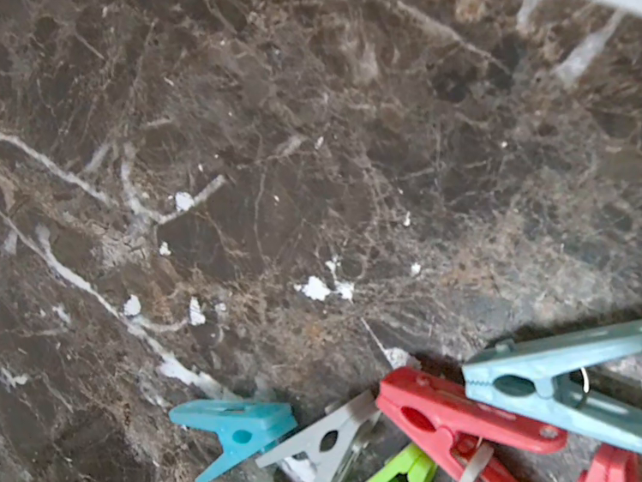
please estimate depth for the worktop @ (230, 105)
(in millimetres) Leave out the unit.
208

How much distance separates the camera from the surface at (458, 15) (millimetres)? Leave out the unit.
144

Find the depth of the surface at (491, 403). (in millimetres) Leave out the unit.
144

